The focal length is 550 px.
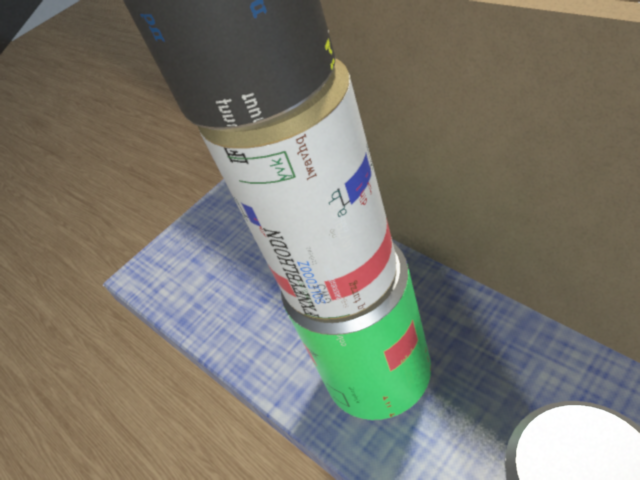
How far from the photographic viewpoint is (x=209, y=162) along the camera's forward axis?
234.0cm

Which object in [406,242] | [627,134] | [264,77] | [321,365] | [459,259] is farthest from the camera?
[406,242]

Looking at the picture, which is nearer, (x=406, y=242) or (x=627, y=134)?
(x=627, y=134)

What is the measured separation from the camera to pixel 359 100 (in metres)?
0.370

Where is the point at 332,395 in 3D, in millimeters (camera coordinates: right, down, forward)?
(8, 102, 362)

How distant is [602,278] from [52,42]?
4.411 m

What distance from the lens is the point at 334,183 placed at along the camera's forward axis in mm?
226

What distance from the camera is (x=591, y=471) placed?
18.7 centimetres

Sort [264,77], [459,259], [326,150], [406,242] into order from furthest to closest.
1. [406,242]
2. [459,259]
3. [326,150]
4. [264,77]

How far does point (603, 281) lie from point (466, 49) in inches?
6.09

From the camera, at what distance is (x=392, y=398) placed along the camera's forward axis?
34.1cm

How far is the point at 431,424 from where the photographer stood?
35.1cm

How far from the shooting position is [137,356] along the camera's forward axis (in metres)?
1.709

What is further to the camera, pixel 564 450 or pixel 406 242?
pixel 406 242

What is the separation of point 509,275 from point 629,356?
0.285 ft

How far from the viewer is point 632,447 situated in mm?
189

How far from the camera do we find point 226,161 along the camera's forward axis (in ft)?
0.721

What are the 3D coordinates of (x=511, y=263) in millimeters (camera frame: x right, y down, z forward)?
(128, 16, 369)

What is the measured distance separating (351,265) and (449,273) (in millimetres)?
190

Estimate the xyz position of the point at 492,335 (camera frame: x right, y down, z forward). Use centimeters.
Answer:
(12.0, 6.6, 38.2)

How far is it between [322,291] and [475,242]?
159 mm

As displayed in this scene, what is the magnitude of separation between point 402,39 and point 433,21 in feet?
0.088
